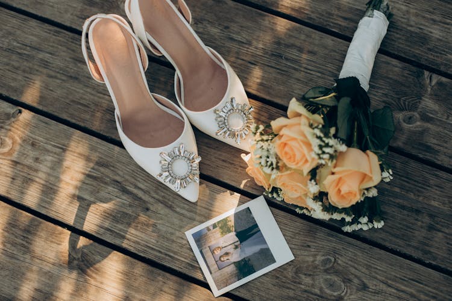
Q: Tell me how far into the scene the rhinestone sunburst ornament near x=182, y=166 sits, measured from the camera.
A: 65 centimetres
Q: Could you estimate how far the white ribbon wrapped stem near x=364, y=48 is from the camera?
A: 66 centimetres
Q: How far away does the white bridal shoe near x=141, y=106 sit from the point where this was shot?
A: 68 centimetres
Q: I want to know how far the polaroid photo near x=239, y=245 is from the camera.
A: 67 centimetres
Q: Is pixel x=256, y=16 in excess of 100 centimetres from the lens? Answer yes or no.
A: no
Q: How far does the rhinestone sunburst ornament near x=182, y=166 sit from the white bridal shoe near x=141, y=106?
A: 9 centimetres
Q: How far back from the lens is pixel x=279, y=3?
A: 71 centimetres
